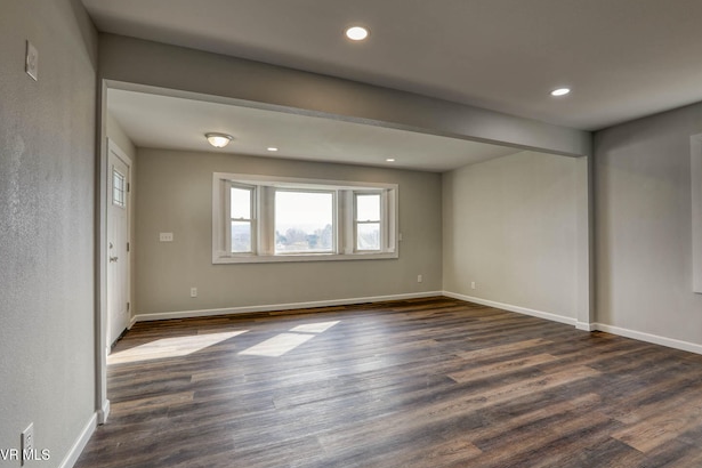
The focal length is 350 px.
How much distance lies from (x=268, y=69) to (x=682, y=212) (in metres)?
4.14

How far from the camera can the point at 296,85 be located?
2674 mm

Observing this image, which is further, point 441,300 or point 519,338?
point 441,300

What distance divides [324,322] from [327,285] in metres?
1.17

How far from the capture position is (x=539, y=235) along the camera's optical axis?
5.04 meters

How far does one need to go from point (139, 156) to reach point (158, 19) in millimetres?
3310

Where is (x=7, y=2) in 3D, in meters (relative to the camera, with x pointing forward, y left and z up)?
(1.26, 1.21, 0.81)

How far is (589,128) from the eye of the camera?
13.7 ft

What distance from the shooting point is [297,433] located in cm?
213

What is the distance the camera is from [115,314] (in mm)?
3957

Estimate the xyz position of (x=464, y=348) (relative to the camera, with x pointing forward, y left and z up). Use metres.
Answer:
(3.66, -1.17, -1.19)

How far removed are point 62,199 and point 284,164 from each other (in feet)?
13.2

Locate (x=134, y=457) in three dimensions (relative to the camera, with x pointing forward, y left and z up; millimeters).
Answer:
(1907, 1160, -1194)

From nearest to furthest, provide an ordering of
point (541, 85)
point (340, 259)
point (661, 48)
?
point (661, 48) → point (541, 85) → point (340, 259)

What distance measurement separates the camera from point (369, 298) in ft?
20.6

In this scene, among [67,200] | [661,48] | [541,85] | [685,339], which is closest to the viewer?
[67,200]

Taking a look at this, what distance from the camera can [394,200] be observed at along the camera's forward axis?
643 centimetres

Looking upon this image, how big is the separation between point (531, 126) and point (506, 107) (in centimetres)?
56

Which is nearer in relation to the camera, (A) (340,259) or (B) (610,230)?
(B) (610,230)

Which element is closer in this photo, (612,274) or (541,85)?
(541,85)

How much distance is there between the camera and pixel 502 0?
190cm

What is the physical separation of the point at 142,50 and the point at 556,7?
8.18ft

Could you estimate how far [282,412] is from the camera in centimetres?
238
